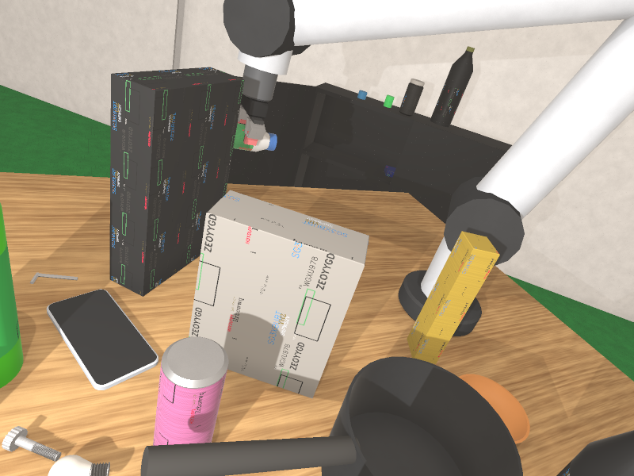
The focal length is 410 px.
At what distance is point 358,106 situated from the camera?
6.209 ft

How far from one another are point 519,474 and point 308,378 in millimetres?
225

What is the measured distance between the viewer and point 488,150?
1.64 metres

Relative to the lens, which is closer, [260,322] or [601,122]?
[260,322]

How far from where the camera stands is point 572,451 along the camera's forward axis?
1.723ft

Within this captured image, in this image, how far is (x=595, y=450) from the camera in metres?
0.34

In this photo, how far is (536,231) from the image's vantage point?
8.133ft

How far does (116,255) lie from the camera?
0.54 m

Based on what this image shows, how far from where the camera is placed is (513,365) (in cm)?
64.1

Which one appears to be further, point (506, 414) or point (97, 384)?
point (506, 414)

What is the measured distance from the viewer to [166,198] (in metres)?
0.52

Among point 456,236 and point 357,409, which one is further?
point 456,236

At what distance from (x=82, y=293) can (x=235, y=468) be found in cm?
36.2

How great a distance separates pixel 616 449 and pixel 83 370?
1.658ft

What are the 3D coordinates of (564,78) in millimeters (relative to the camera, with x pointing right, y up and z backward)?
(1280, 826, -2108)

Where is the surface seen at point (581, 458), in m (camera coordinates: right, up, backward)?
(0.227, -0.189, -0.350)

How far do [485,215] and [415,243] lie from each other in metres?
0.35
